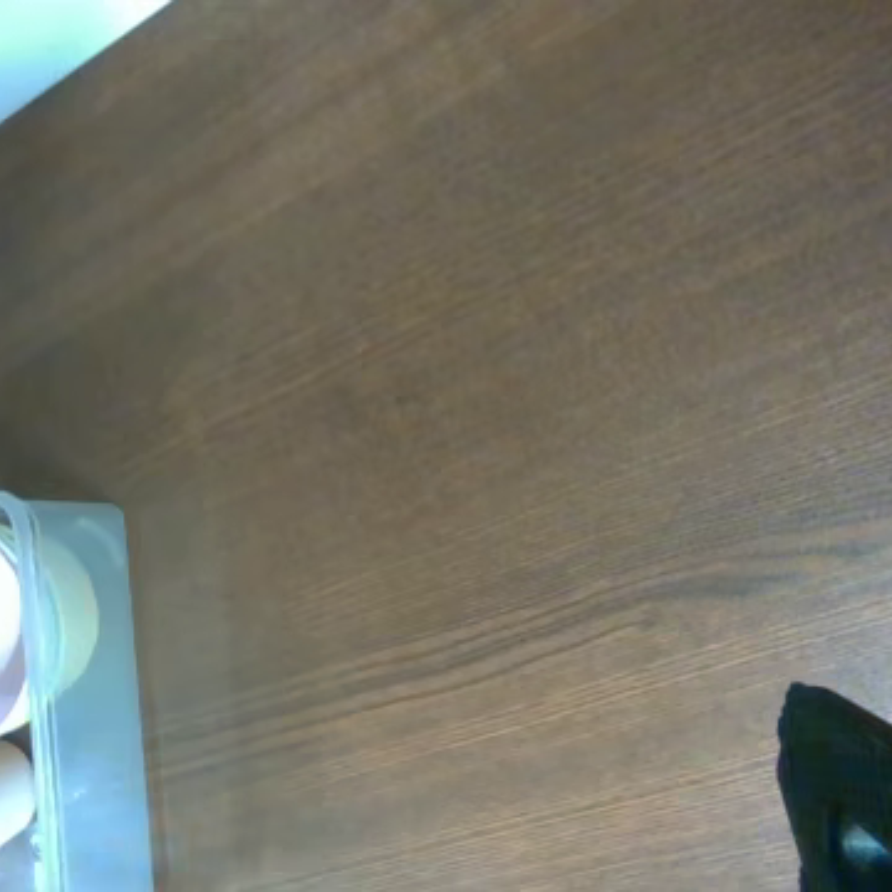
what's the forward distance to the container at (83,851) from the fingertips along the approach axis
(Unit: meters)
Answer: 0.212m.
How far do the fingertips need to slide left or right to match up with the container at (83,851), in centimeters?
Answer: Left 14.0cm.
